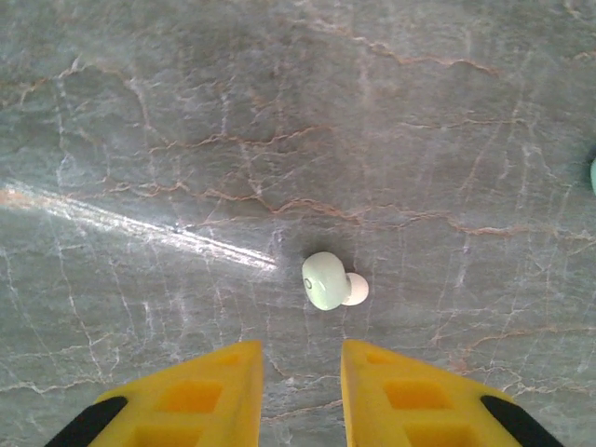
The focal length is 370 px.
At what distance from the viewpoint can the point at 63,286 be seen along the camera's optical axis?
0.132 meters

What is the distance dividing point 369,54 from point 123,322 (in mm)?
131

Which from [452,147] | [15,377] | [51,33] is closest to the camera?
[51,33]

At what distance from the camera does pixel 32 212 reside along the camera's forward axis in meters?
0.119

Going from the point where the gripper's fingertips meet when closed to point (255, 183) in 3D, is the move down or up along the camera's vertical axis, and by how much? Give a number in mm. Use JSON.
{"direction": "up", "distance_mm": 47}

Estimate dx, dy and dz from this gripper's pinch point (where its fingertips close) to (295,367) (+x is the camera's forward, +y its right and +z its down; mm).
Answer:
(65, -3, 29)

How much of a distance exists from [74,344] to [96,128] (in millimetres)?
88

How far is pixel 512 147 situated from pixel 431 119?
3.2cm

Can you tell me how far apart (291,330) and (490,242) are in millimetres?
87

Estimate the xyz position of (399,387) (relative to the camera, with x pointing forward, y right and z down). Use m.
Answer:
(0.070, 0.019, 0.033)

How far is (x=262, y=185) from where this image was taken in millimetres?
123

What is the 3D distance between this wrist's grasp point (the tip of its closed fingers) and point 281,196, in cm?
5.4

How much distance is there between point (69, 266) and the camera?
0.423 ft

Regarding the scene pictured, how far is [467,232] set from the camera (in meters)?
0.138

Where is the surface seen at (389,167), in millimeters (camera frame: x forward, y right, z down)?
(124, 30, -18)

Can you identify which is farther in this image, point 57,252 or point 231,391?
point 57,252

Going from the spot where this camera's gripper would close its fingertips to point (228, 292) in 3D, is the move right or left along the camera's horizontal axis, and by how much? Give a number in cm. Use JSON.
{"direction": "left", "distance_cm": 2.8}

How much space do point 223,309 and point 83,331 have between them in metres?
0.055

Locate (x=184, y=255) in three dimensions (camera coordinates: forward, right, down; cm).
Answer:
(13.1, -4.2, 1.3)

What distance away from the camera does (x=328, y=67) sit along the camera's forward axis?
0.359 ft

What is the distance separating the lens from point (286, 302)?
0.472 feet

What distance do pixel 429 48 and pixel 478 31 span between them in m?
0.015

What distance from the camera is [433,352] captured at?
16.3 centimetres

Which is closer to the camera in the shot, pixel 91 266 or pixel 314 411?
pixel 91 266

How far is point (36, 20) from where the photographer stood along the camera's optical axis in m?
0.098

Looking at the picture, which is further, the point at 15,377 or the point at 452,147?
the point at 15,377

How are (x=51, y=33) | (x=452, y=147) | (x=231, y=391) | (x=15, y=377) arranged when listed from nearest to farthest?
1. (x=231, y=391)
2. (x=51, y=33)
3. (x=452, y=147)
4. (x=15, y=377)
